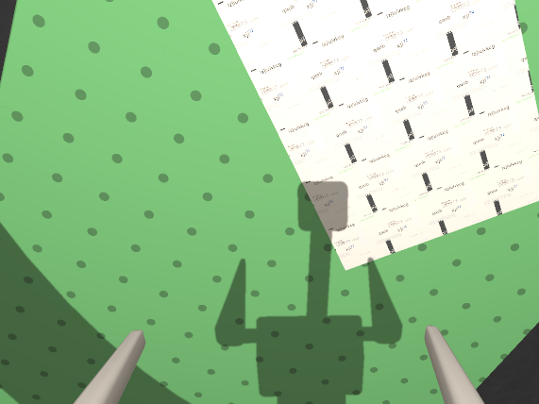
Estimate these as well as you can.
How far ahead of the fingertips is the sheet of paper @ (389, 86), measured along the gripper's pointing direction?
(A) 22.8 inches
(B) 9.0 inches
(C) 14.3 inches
B
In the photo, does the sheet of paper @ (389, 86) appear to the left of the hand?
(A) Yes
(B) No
B
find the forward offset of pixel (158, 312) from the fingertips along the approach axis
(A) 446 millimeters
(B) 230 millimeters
B
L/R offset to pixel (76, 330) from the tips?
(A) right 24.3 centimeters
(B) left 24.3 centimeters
B
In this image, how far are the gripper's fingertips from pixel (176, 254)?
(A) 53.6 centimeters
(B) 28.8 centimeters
B
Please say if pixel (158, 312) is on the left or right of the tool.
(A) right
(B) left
B
